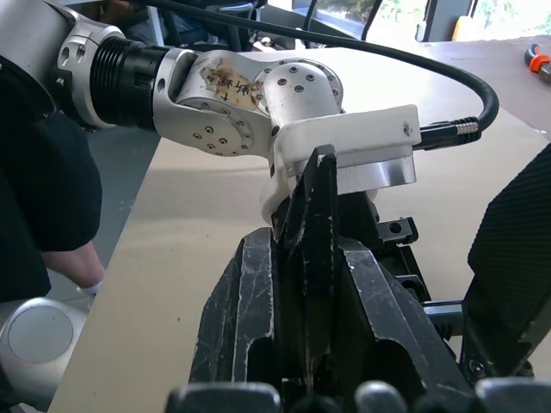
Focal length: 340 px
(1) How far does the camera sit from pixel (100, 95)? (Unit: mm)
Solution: 205 mm
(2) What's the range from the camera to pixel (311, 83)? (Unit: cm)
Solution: 19 cm
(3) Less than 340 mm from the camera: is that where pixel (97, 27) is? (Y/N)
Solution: Y
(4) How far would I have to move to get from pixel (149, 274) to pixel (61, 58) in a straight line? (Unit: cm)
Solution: 14 cm
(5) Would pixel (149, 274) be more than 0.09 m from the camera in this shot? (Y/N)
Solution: Y
